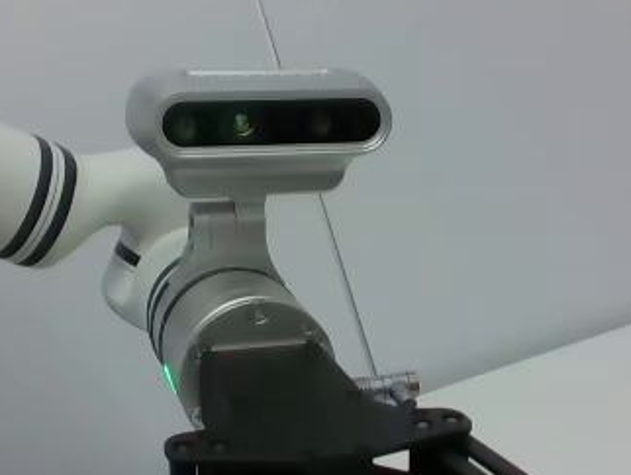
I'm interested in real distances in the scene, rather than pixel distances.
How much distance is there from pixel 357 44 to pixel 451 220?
0.466 feet

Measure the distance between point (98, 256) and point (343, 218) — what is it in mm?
173

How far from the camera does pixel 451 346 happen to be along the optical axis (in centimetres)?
86.2

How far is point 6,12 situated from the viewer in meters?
0.784

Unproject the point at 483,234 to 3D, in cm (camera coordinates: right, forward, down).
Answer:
(12.1, 85.5, -0.2)

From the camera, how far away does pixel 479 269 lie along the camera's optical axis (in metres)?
0.858

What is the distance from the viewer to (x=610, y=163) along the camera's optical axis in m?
0.861

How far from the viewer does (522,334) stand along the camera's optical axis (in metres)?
0.869

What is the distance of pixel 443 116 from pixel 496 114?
38 millimetres

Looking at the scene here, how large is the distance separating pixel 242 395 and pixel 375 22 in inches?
19.19

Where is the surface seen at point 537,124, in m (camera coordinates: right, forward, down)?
(0.158, 0.849, -0.080)

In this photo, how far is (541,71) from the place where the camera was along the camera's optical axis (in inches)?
33.22

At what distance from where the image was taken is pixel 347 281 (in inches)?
33.24

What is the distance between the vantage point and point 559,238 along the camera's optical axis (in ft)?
2.833

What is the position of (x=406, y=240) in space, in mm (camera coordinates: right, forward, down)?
(65, 847, 2)

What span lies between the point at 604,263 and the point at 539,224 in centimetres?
5.8

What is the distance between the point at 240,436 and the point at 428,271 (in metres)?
0.504

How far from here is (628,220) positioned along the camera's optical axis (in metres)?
0.869
